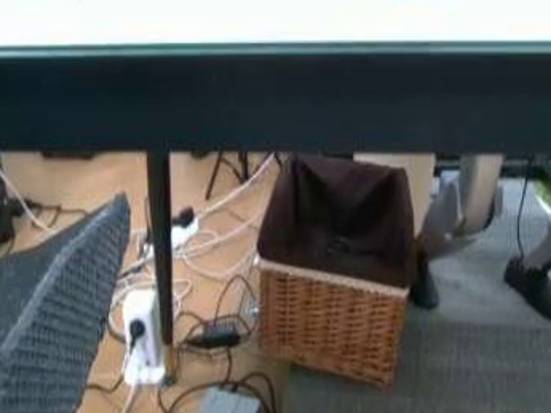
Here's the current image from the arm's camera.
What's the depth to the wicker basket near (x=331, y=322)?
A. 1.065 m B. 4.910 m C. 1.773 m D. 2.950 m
A.
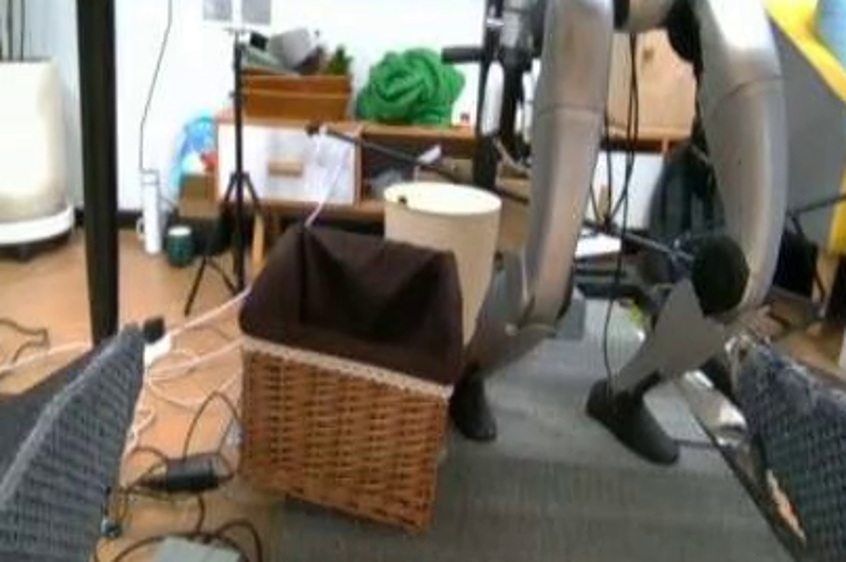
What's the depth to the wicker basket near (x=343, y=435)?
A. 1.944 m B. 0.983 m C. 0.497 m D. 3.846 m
B.
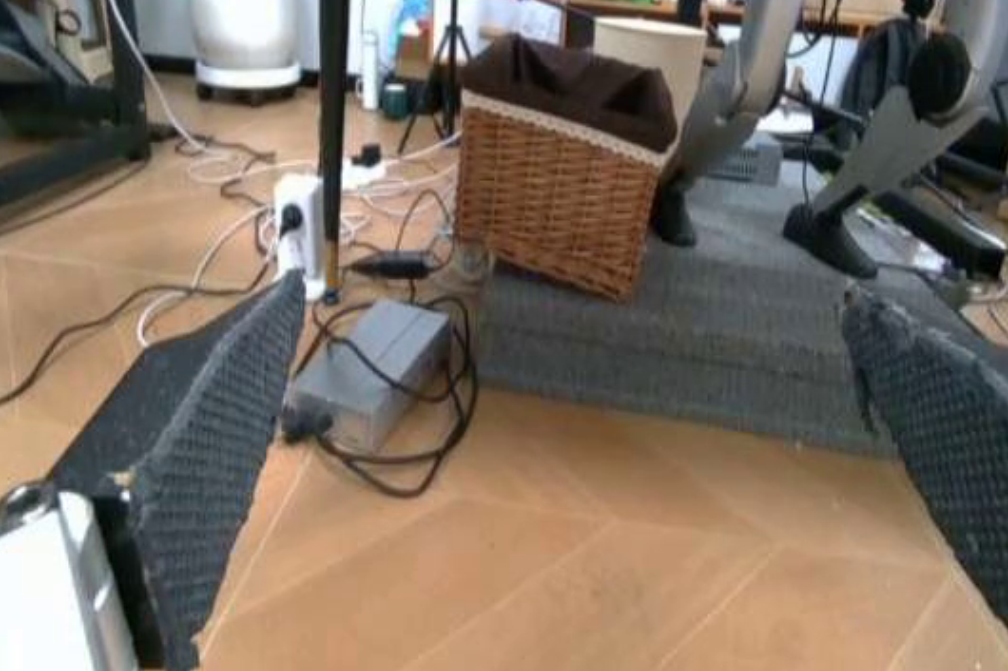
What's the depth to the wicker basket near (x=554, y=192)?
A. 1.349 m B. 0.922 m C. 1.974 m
B.
